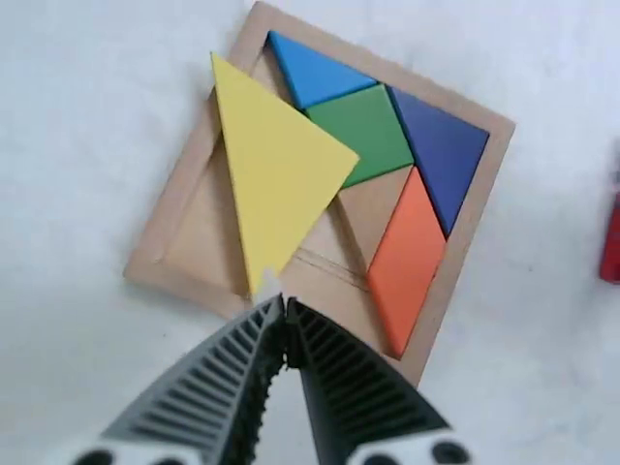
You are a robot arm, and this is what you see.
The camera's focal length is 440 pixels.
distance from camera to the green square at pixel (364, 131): 6.9 in.
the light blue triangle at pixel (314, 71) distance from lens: 6.9 in.
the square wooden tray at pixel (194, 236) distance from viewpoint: 6.5 in.
